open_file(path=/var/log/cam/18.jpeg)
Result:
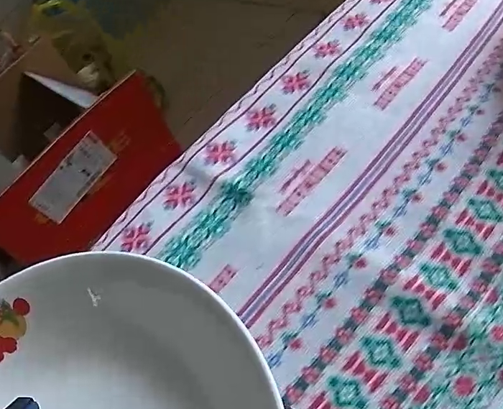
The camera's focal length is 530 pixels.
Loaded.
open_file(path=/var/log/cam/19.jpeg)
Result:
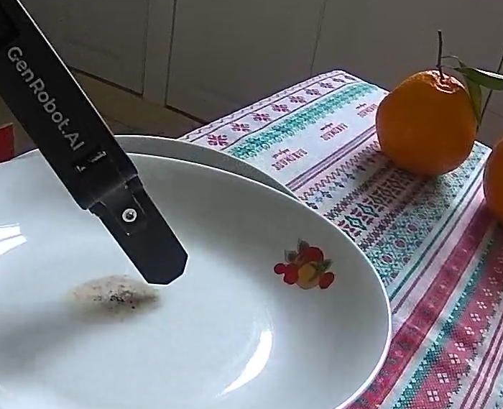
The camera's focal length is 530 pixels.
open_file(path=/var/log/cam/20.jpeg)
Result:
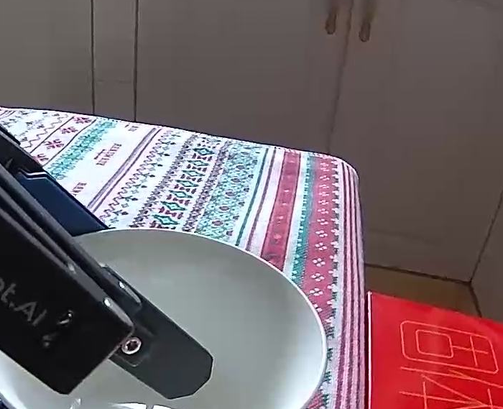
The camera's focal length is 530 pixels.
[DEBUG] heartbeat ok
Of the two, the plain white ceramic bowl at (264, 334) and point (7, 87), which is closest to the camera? the plain white ceramic bowl at (264, 334)
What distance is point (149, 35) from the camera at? 96.3 cm
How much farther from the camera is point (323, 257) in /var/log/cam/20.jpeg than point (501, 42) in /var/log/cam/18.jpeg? 6.5 cm
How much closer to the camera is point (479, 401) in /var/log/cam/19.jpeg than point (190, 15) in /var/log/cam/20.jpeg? 69.2 cm
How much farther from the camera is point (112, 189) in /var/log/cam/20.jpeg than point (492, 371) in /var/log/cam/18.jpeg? 19.7 cm
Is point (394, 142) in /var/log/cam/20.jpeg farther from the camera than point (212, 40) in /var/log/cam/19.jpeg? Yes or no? no
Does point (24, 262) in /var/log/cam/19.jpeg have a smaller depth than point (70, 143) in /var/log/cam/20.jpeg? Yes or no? yes
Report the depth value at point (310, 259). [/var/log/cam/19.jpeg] 19.1 cm
